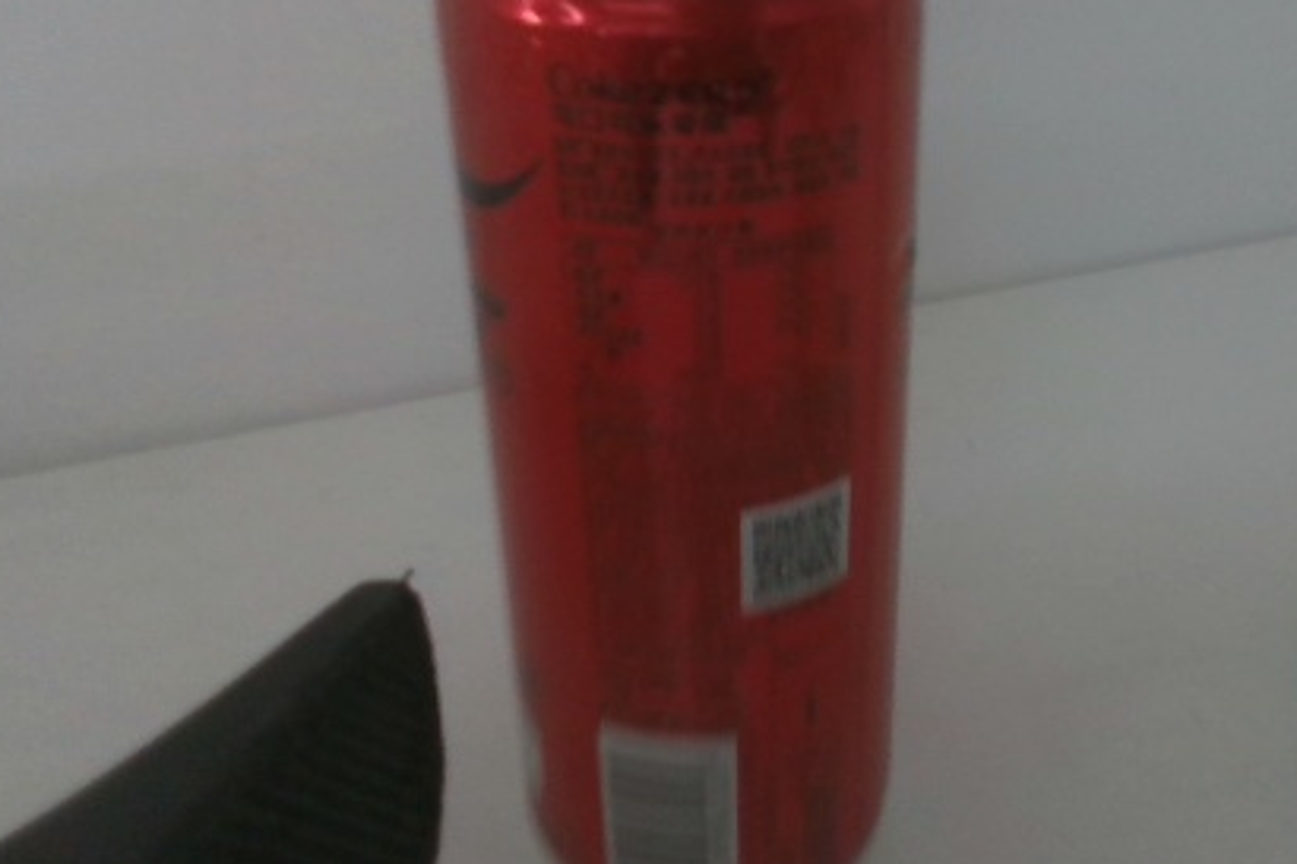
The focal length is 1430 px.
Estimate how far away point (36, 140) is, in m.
0.292
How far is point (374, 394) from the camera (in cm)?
34.6
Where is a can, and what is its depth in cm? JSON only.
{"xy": [684, 343], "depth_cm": 16.3}
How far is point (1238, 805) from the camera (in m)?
0.240
